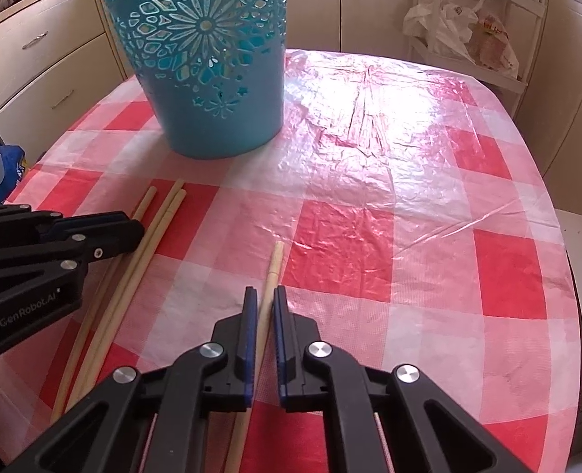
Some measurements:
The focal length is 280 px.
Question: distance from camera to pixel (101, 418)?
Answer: Approximately 0.046 m

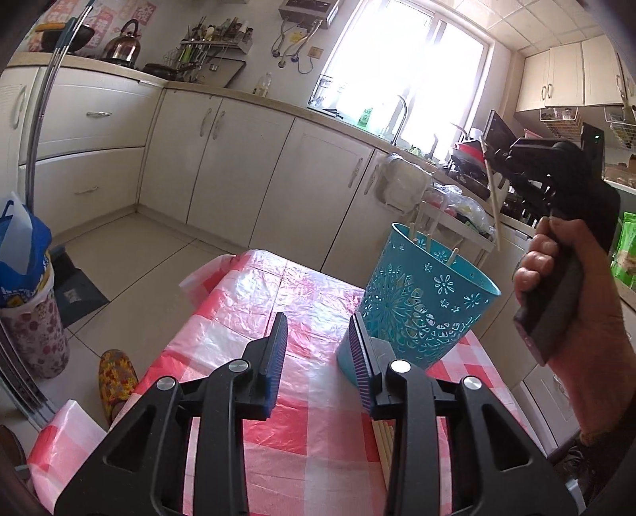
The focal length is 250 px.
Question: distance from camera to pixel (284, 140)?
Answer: Approximately 0.984 m

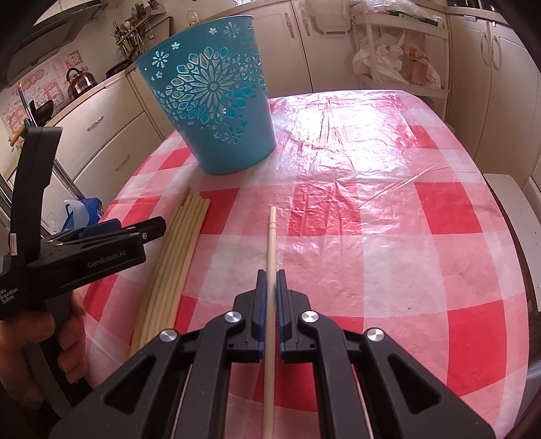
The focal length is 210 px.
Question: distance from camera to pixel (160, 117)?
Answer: Approximately 1.179 m

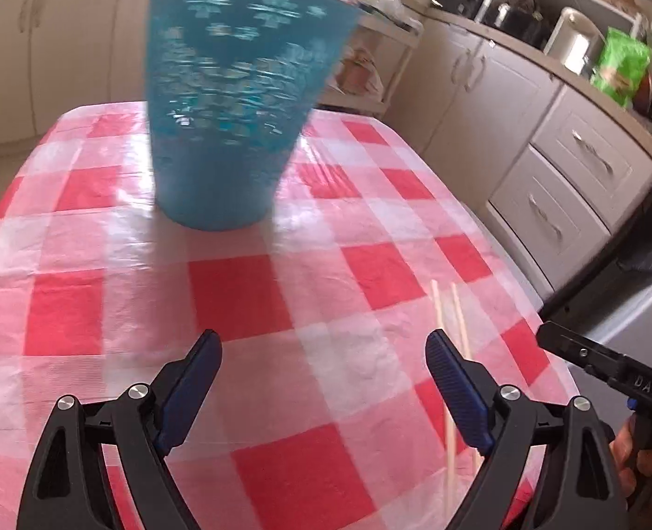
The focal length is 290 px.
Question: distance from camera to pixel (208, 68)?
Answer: Approximately 0.097 m

